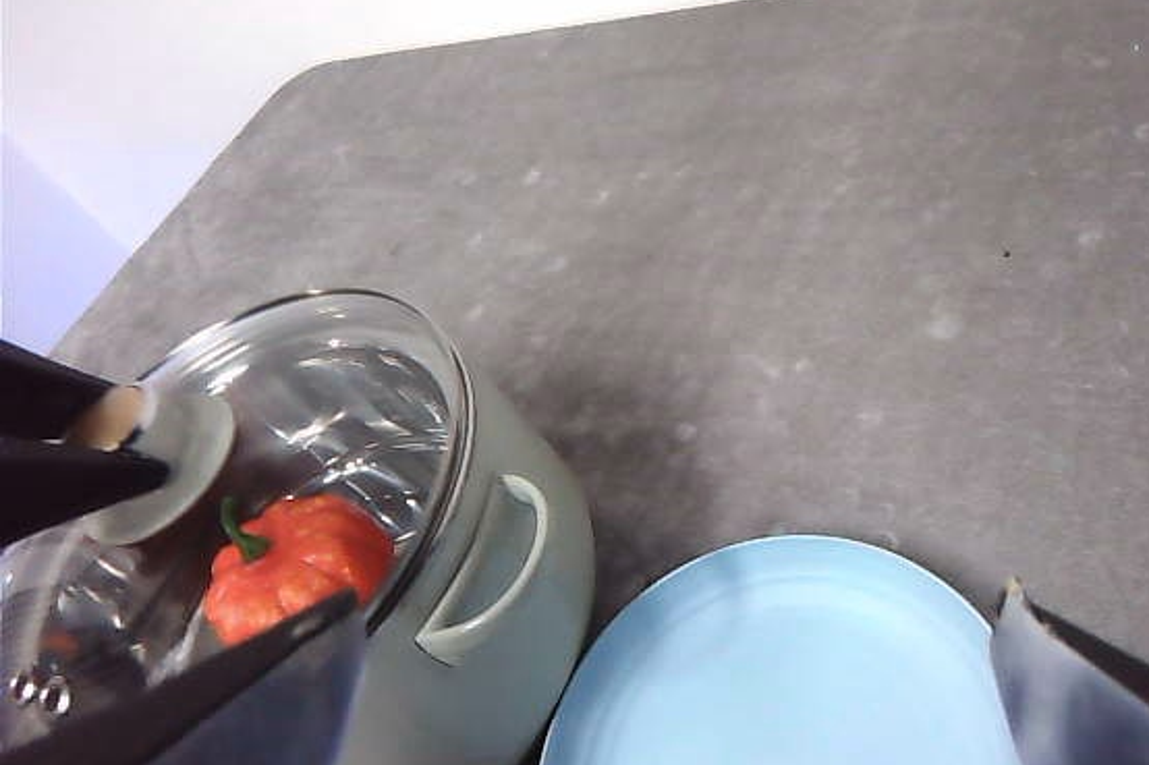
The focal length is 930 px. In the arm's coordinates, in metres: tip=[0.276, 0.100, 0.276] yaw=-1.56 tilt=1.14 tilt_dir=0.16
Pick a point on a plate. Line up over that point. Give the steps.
Plate: at (789, 747)
Where the gripper would land: below the image
Offset right in the image ≈ -0.033 m
Offset up in the image ≈ 0.094 m
Image right, in the arm's axes = (cos(yaw), sin(yaw)) = (cos(-1.56), sin(-1.56)) = (0.011, -1.000)
Image up, in the arm's axes = (-sin(yaw), cos(yaw)) = (1.000, 0.011)
Move = offset right × image right + offset up × image up = -0.033 × (0.011, -1.000) + 0.094 × (1.000, 0.011) = (0.094, 0.034) m
Target = tip + move = (0.276, 0.100) + (0.094, 0.034) = (0.370, 0.134) m
Distance to move = √(0.094² + 0.034²) = 0.100 m
Lined up before moving (within 0.02 m)? 0.100 ≥ 0.02, so no
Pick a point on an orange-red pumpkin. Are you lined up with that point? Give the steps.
Orange-red pumpkin: at (301, 562)
Where the gripper would land: below the image
Offset right in the image ≈ -0.219 m
Offset up in the image ≈ 0.159 m
Image right, in the arm's axes = (cos(yaw), sin(yaw)) = (cos(-1.56), sin(-1.56)) = (0.011, -1.000)
Image up, in the arm's axes = (-sin(yaw), cos(yaw)) = (1.000, 0.011)
Move = offset right × image right + offset up × image up = -0.219 × (0.011, -1.000) + 0.159 × (1.000, 0.011) = (0.157, 0.221) m
Target = tip + move = (0.276, 0.100) + (0.157, 0.221) = (0.433, 0.321) m
Distance to move = √(0.157² + 0.221²) = 0.271 m
Lined up (within 0.02 m)? 0.271 ≥ 0.02, so no
